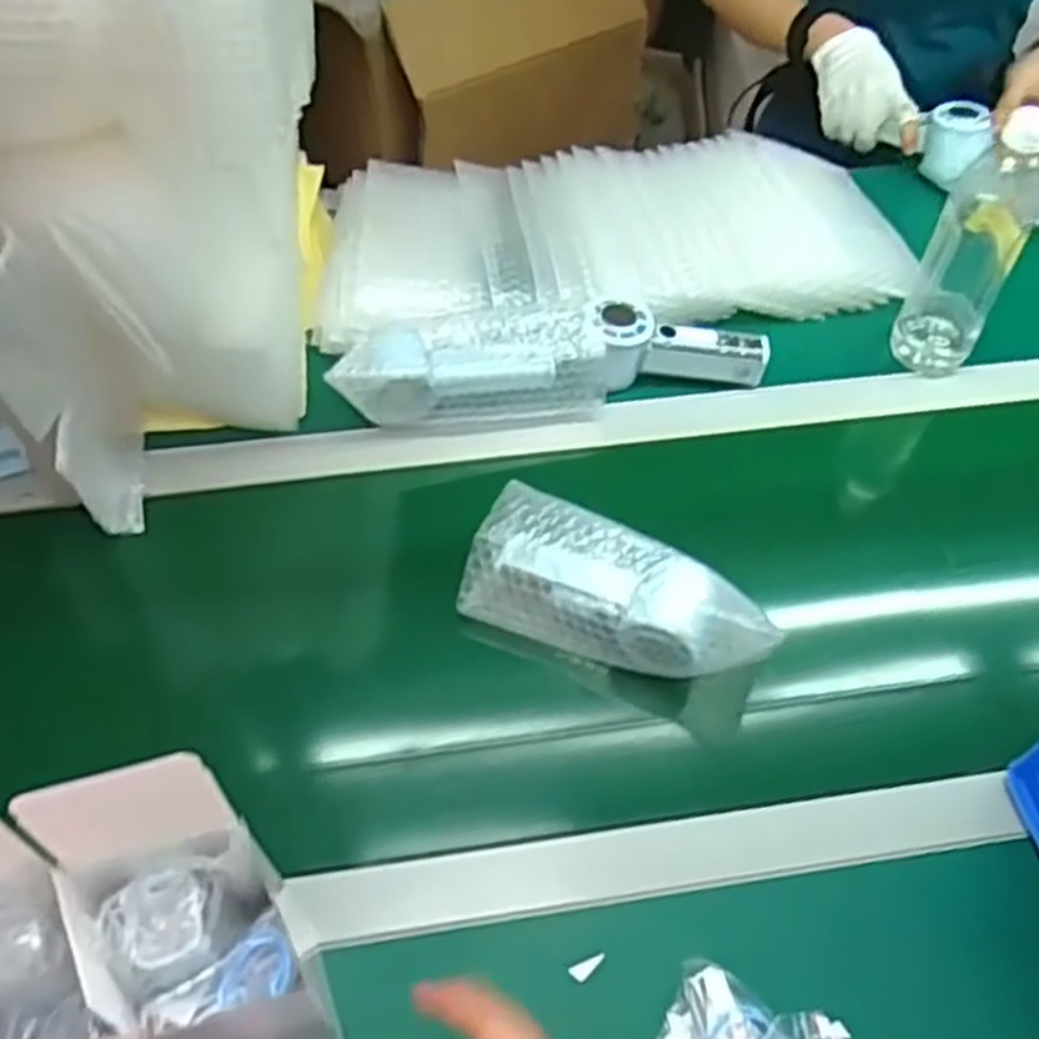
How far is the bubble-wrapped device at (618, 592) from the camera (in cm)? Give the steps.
Edges: (472, 540), (763, 660)
True size ≈ 21.2 cm
Size in pixels = √((763 − 472)² + (660 − 540)²) = 315 px
Focal length ≈ 960 px
Distance from the camera = focal length × true size / size in pixels = 960 × 21.2 / 315 = 64.6 cm
